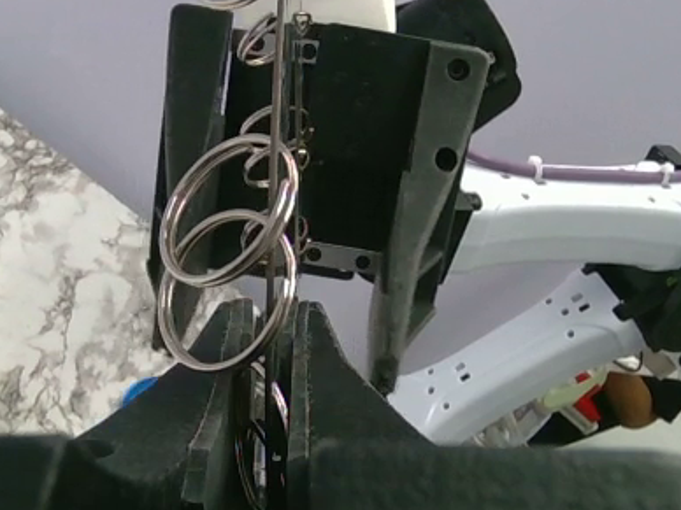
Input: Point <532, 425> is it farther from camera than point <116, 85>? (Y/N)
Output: Y
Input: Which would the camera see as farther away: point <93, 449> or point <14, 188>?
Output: point <14, 188>
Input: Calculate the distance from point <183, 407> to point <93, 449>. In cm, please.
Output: 2.0 centimeters
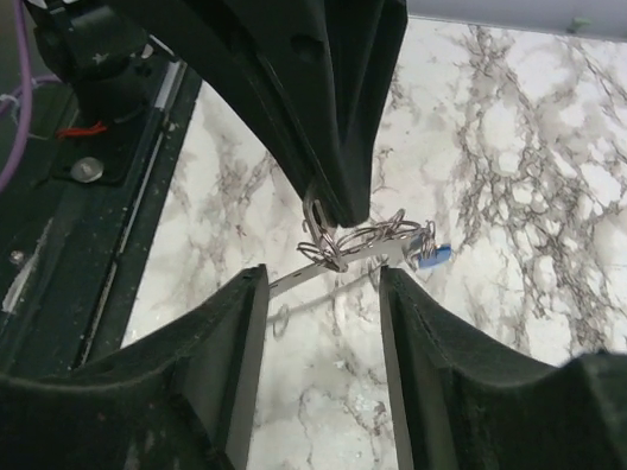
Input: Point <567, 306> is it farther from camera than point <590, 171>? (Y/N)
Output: N
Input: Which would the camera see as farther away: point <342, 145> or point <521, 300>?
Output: point <521, 300>
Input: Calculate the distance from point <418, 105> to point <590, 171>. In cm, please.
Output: 20.7 centimeters
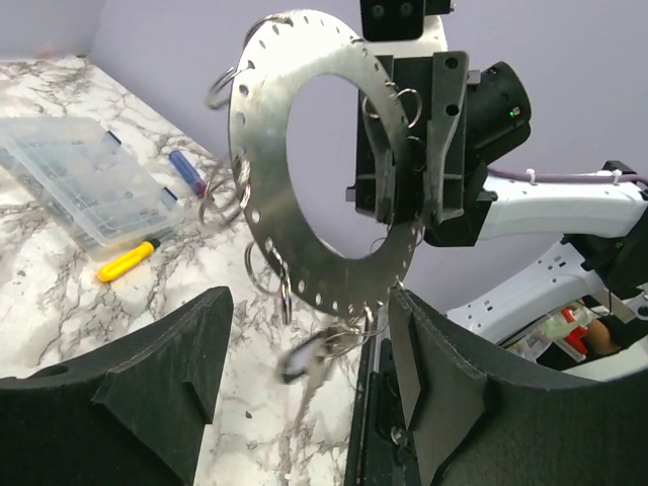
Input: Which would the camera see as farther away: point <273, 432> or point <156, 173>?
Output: point <156, 173>
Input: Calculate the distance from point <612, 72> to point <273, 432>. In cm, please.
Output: 73.0 centimeters
